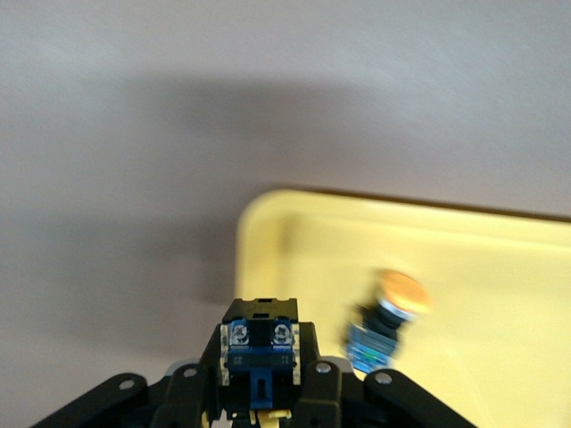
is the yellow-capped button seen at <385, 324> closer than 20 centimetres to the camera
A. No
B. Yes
A.
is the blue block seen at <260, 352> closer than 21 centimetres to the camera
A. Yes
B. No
A.
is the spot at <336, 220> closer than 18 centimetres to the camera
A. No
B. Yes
A.
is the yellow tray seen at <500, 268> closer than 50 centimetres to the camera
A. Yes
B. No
A.
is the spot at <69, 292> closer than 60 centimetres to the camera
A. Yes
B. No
A.
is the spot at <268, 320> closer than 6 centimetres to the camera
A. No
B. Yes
A.
